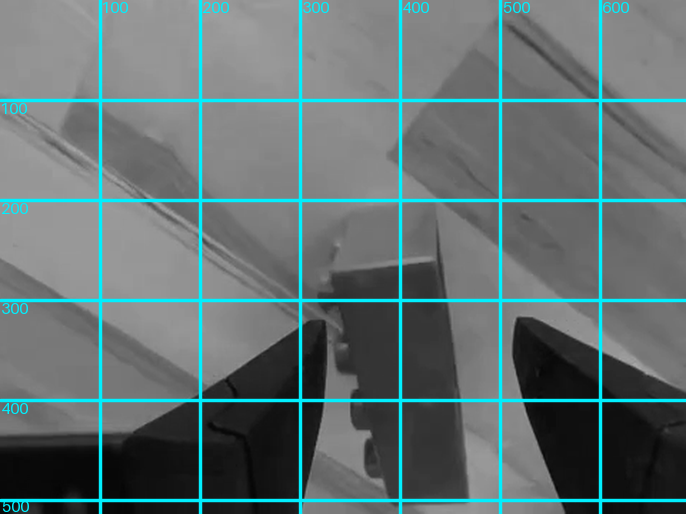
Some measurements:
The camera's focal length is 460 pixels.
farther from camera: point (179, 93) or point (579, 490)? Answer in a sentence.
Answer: I think point (179, 93).
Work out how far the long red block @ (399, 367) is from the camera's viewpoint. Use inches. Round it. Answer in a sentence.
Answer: It's roughly 4 in from the lens.
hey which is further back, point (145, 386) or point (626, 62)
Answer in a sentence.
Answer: That would be point (145, 386).
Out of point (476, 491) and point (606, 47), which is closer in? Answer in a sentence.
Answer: It looks like point (606, 47) is nearer.
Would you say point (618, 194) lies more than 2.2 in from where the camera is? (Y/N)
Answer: Y
